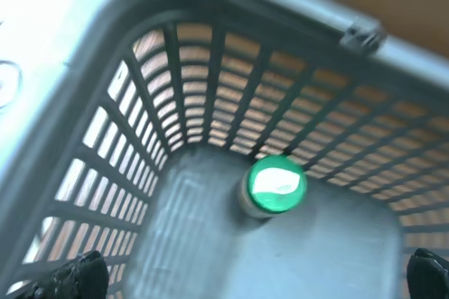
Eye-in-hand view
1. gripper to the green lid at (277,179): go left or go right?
right
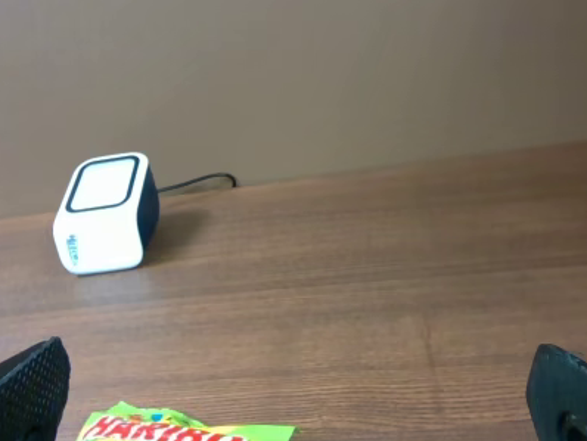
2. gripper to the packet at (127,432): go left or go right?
left
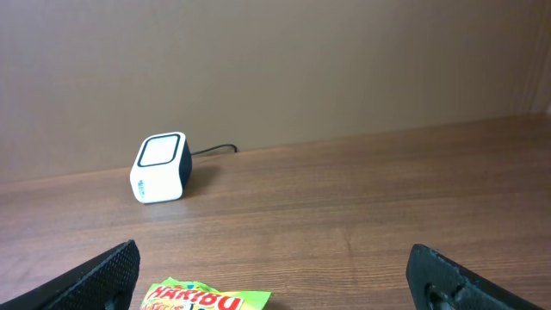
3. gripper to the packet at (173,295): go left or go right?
left
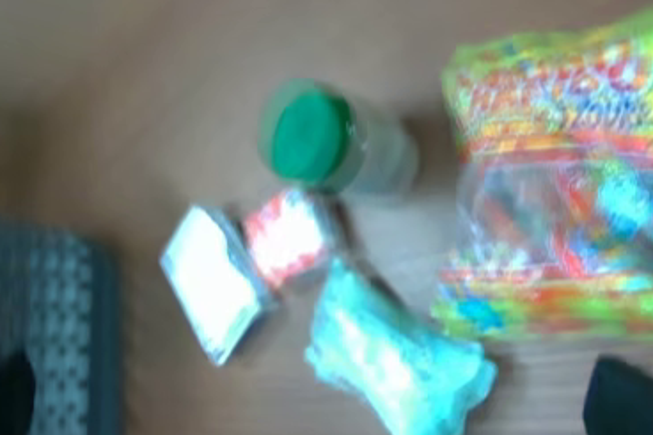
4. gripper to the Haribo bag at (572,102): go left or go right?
right
